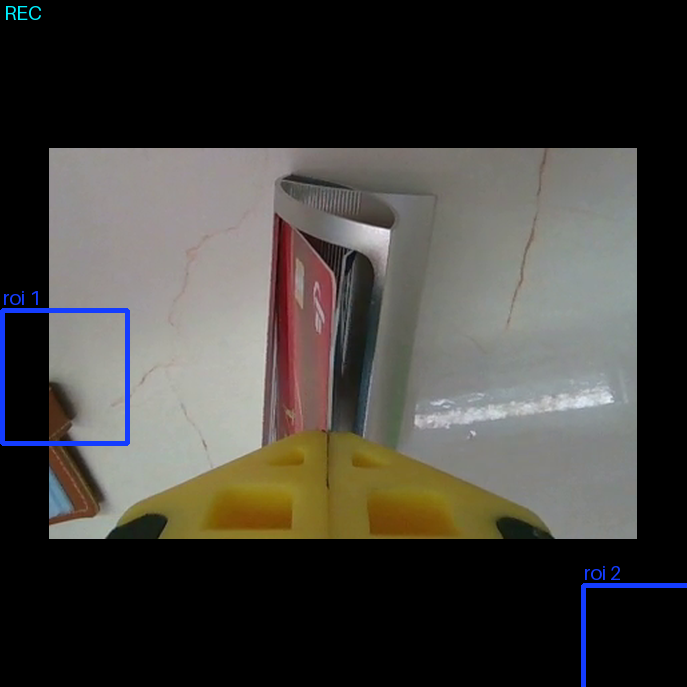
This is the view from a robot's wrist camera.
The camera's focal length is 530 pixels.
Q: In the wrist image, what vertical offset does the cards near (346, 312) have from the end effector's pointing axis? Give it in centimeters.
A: 0.9 centimetres up in the wrist view.
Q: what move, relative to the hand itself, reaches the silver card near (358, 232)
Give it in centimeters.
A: The fingertips need to go 0.6 centimetres right, 2.6 centimetres up and 4.3 centimetres forward.
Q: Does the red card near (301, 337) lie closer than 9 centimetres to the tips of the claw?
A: yes
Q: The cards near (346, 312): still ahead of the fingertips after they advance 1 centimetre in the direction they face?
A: yes
